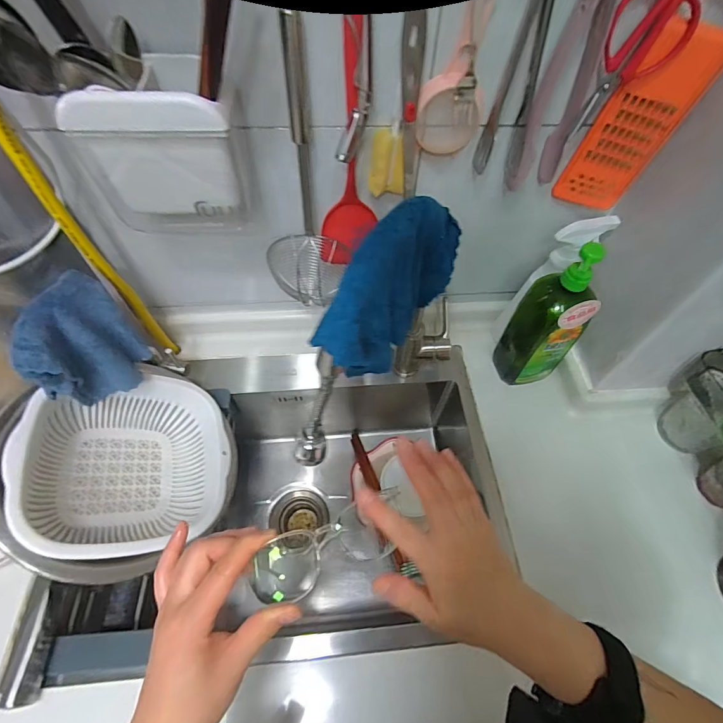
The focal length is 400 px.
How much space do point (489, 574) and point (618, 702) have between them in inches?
4.40

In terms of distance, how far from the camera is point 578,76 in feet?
1.380

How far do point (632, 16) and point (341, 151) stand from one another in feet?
1.053

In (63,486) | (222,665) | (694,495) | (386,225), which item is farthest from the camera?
(694,495)

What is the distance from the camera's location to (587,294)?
542 millimetres

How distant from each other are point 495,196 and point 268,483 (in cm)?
66.3

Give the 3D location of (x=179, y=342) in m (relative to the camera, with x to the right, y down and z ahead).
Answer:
(-0.326, -0.036, 0.718)

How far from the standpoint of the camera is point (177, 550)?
0.318 meters

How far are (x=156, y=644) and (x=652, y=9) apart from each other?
68.1cm

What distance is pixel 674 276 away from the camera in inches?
18.92

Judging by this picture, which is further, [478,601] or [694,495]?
[694,495]

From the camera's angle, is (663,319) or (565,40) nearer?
(565,40)

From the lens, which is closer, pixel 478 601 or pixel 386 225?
pixel 478 601

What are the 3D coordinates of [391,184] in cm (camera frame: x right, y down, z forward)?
(3.9, -22.4, 49.1)

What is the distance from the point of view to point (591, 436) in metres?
0.652

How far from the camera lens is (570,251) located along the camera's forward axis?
56.8 centimetres

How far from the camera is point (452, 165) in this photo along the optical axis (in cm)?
50.2

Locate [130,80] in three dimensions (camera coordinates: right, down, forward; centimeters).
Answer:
(-20.9, -25.7, 35.6)

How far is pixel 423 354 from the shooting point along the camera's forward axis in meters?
0.660

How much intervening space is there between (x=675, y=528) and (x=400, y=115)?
2.225 feet

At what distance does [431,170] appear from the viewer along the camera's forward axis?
50.6 centimetres

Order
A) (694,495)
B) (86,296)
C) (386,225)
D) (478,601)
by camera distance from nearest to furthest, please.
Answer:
(478,601), (386,225), (86,296), (694,495)

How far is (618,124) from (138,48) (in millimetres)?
522
